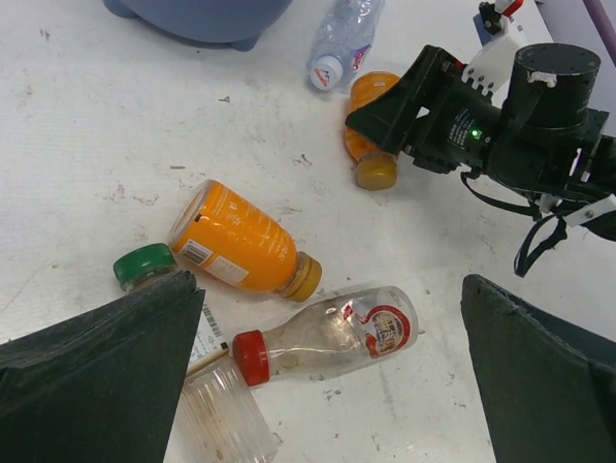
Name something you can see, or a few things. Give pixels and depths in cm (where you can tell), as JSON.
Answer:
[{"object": "red cap", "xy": [251, 358], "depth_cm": 32.4}, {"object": "green-capped clear bottle", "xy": [229, 432]}]

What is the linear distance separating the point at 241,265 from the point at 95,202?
12.8 centimetres

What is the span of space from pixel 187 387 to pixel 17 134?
0.766 feet

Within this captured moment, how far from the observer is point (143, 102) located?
0.407m

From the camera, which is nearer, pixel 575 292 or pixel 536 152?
pixel 536 152

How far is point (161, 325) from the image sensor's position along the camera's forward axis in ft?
0.400

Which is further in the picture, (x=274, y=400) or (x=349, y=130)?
(x=349, y=130)

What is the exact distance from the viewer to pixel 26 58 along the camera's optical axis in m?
0.379

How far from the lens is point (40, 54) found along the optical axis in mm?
385

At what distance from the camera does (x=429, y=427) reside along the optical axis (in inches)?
15.90

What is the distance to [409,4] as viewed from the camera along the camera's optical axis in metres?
0.632

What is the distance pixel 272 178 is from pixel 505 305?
0.344 m

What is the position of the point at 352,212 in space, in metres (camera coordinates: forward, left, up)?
(0.457, -0.046, 0.019)

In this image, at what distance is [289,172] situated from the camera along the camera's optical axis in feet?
1.455

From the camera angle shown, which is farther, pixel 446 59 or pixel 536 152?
pixel 446 59

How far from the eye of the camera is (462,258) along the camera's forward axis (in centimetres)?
49.7

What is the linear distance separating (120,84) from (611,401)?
43.0 centimetres

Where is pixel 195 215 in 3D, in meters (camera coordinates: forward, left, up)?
(0.320, 0.078, 0.011)
